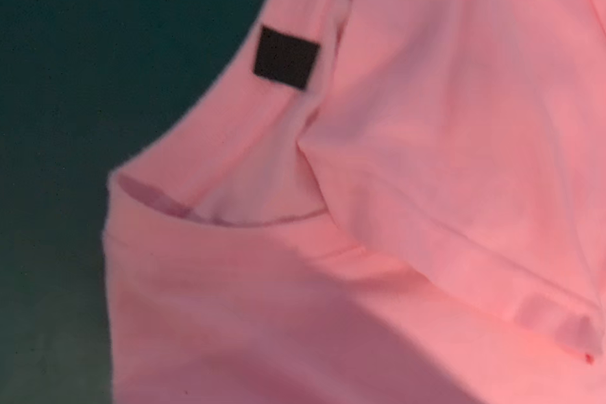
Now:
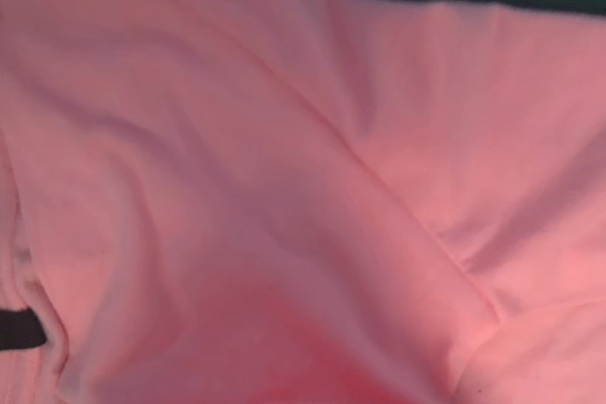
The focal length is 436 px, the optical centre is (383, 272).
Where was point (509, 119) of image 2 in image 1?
out of view
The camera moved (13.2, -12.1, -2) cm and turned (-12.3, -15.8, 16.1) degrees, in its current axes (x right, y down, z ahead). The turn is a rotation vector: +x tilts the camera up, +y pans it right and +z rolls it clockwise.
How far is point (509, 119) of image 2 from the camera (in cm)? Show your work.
In image 1: out of view, so can't triangulate
Depth ≈ 17.2 cm
